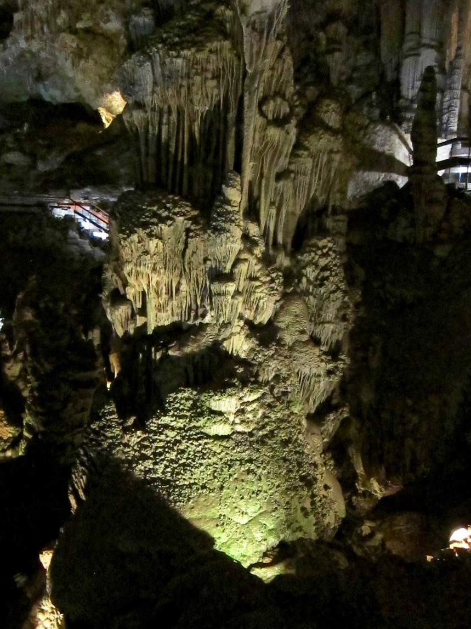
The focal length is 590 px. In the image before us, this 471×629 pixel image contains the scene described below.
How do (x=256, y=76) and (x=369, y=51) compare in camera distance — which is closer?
(x=256, y=76)

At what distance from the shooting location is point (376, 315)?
422 inches

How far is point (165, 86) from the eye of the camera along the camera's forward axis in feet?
22.2

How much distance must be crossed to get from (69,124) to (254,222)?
10.8 m

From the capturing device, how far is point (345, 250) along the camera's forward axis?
867cm

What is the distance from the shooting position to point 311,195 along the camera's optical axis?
8.02m

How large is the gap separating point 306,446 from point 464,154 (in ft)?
33.3

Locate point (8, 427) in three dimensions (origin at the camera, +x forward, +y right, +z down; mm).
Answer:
(11792, -4560, 2275)

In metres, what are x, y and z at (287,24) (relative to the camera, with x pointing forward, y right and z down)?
(9.98, 0.88, -4.91)

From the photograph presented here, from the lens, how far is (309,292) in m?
7.96

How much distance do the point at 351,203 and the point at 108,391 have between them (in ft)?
24.9

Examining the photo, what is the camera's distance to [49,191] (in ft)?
47.0

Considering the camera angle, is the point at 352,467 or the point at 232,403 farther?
the point at 352,467

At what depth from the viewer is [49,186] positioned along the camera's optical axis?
14485 mm

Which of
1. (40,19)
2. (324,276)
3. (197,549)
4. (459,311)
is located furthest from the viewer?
(40,19)

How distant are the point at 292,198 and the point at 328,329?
1.84 metres

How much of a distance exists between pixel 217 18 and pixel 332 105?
6.36ft

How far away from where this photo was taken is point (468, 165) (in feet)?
44.2

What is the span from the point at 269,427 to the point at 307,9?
8.69 metres

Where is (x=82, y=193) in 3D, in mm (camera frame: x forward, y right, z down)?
(14424, -3757, -2968)

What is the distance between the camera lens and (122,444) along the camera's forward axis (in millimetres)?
7063

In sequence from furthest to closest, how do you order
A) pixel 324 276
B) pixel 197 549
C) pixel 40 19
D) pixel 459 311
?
pixel 40 19 > pixel 459 311 > pixel 324 276 > pixel 197 549
